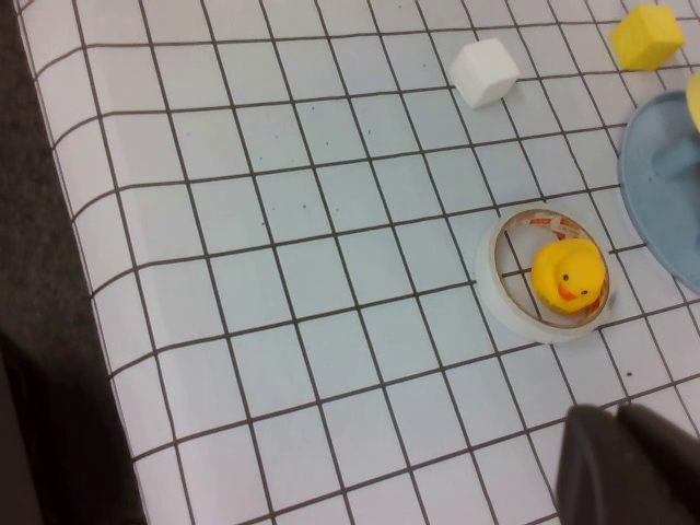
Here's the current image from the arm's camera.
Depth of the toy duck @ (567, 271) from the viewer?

Roughly 382 mm.

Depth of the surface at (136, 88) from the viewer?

Roughly 356 mm.

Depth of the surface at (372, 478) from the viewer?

Roughly 323 mm.

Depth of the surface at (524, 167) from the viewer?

Roughly 414 mm.

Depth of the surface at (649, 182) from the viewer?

Roughly 441 mm.

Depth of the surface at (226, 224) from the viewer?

Roughly 344 mm.

